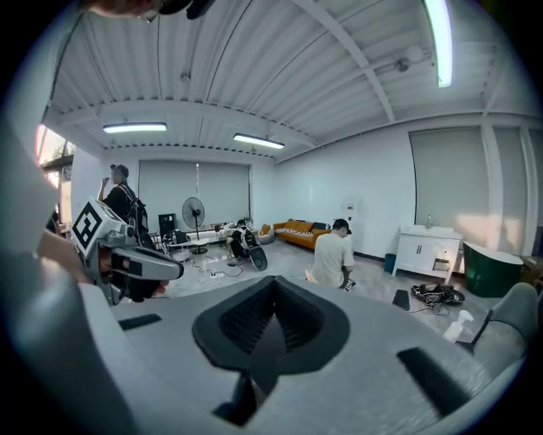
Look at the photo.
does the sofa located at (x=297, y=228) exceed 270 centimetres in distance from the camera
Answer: Yes
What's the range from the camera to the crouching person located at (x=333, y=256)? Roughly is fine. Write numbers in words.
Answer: One hundred thirty centimetres
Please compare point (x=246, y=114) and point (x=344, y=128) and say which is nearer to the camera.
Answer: Point (x=246, y=114)
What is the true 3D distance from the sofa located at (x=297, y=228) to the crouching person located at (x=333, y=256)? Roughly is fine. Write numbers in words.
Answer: Two hundred fifty-three centimetres
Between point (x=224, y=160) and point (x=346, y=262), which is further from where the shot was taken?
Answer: Point (x=224, y=160)
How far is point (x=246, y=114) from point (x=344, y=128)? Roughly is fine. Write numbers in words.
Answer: Two hundred twenty centimetres
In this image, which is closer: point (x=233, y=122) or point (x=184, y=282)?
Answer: Point (x=184, y=282)
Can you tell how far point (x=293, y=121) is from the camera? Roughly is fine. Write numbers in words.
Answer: Two hundred thirty-six centimetres
